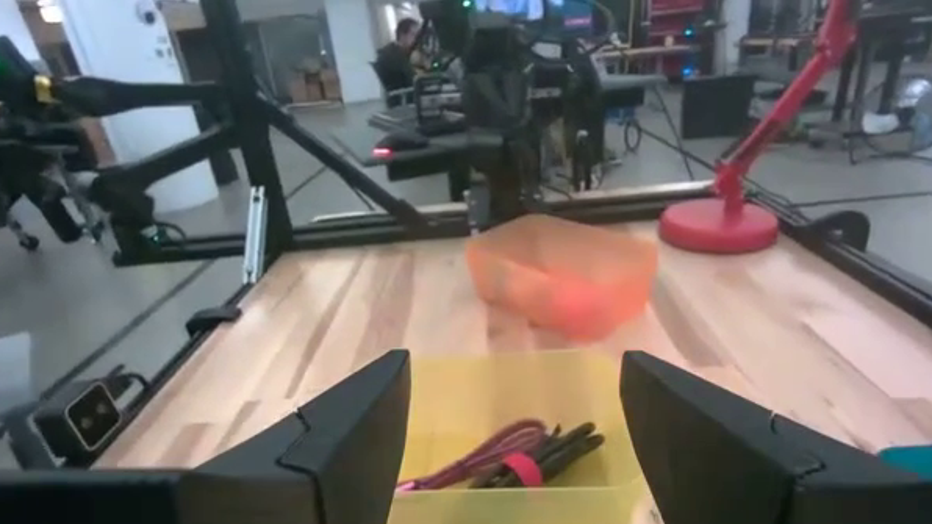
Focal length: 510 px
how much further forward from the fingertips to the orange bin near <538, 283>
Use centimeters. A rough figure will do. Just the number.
39

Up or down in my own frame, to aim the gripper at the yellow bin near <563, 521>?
down

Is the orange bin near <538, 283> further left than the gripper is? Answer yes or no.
no

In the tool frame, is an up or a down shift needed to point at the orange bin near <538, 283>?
down

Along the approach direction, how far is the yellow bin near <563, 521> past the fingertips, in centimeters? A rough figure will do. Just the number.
11

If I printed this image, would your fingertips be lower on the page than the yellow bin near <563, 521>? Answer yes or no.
no

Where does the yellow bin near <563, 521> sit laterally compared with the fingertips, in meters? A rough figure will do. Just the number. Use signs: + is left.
-0.04

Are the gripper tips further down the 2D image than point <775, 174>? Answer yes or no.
yes

